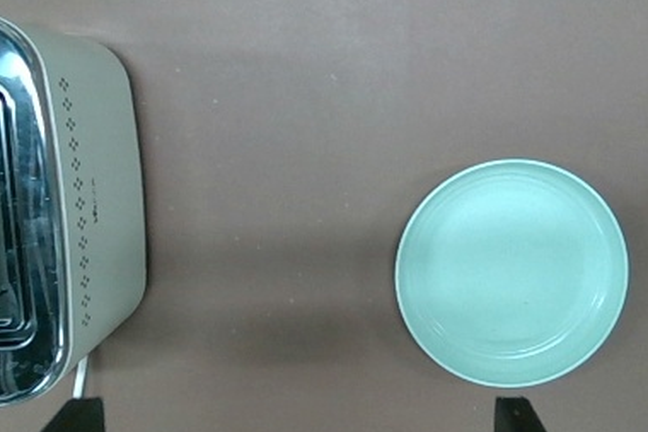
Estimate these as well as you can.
Operator: Cropping away the half of the image without the toaster, which half would be kept, right or left?
Robot: left
Operator: With the gripper at the image centre, which of its sides is more likely to bump the toaster, left or right?
Robot: left
